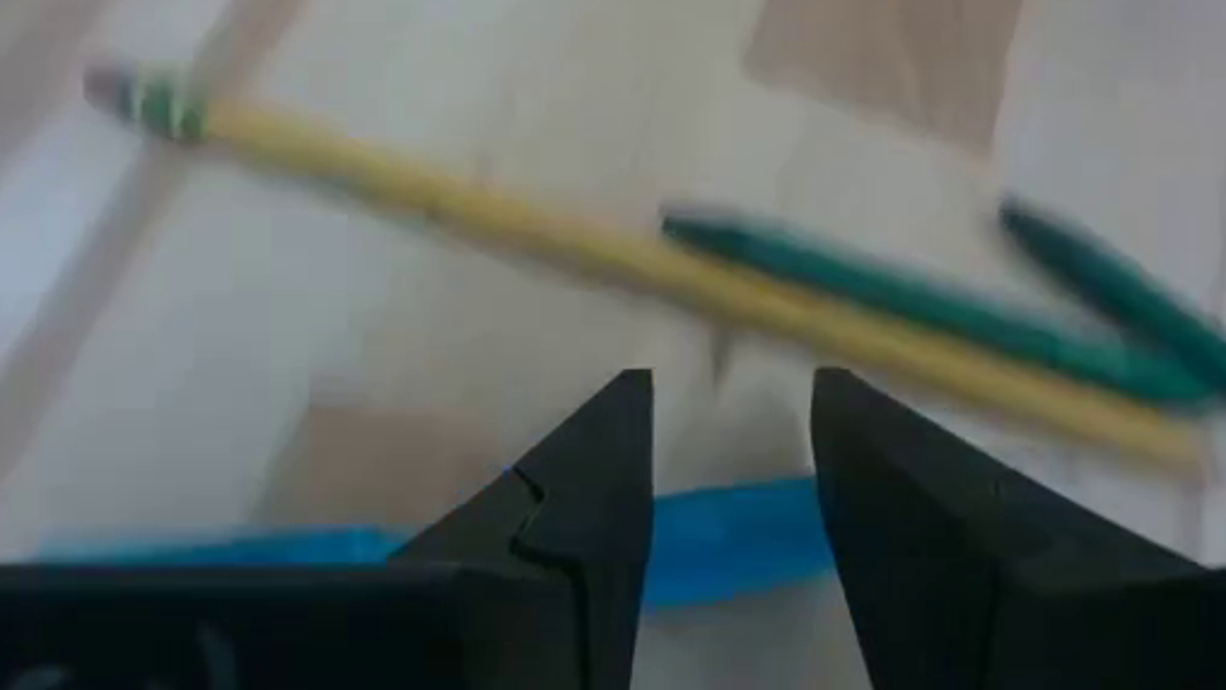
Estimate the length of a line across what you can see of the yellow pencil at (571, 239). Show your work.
Real size ~ 18.4 cm
Opposite edges: (88, 79), (1197, 446)
Apparent size = sqrt((1197 - 88)**2 + (446 - 79)**2) = 1168 px
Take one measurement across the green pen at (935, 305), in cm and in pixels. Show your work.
Real size ~ 8.8 cm
Opposite edges: (664, 214), (1204, 396)
Apparent size = sqrt((1204 - 664)**2 + (396 - 214)**2) = 570 px
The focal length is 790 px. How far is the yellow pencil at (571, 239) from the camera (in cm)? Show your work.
Depth = focal length * real size / apparent size = 790 * 18.4 / 1168 = 12.4 cm
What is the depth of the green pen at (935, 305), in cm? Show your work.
Depth = focal length * real size / apparent size = 790 * 8.8 / 570 = 12.2 cm
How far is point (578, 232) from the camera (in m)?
0.12
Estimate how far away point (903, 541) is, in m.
0.08
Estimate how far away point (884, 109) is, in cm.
13.4
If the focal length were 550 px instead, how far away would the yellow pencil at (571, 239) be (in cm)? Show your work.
Depth = focal length * real size / apparent size = 550 * 18.4 / 1168 = 8.7 cm
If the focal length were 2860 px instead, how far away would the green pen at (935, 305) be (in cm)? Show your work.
Depth = focal length * real size / apparent size = 2860 * 8.8 / 570 = 44.2 cm
